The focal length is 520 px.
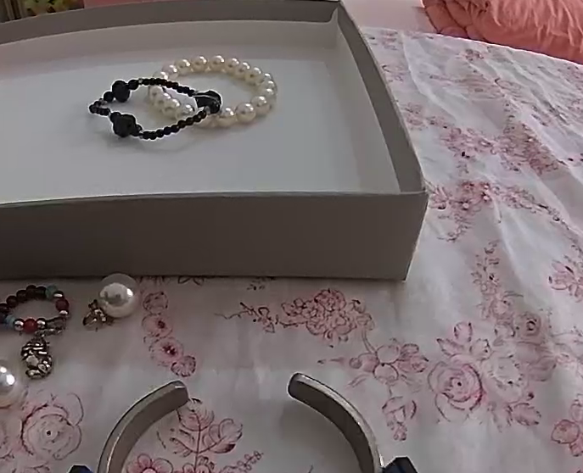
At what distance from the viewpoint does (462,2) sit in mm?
1114

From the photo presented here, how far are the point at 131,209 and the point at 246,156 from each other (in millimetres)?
83

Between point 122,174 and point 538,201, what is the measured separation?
176 mm

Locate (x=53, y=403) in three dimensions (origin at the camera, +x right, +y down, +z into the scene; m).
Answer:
(-0.065, 0.044, 0.127)

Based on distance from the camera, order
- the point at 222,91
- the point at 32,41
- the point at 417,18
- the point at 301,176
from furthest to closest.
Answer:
1. the point at 417,18
2. the point at 32,41
3. the point at 222,91
4. the point at 301,176

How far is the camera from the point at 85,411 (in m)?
0.127

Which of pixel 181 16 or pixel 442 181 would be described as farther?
pixel 181 16

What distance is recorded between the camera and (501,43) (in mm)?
972

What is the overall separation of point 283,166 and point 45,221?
0.330 ft

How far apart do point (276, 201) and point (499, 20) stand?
1.007 meters

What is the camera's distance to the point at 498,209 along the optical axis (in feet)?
0.666

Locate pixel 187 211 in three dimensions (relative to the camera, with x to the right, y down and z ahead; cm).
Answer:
(-2.8, -0.7, 14.3)

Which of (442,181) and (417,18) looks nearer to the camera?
(442,181)

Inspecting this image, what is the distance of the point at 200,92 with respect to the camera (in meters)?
0.241

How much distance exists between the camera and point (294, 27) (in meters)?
0.305

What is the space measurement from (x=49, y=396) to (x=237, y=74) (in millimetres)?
197

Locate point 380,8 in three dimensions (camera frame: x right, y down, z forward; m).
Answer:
(0.254, -0.642, 1.352)

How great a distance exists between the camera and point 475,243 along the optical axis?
7.37 inches

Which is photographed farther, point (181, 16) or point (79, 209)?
point (181, 16)

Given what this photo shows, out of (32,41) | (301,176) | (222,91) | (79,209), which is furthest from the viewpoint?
(32,41)

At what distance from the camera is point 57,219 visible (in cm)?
14.1

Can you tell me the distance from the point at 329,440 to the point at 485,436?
0.143ft

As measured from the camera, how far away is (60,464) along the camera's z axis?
0.115 m
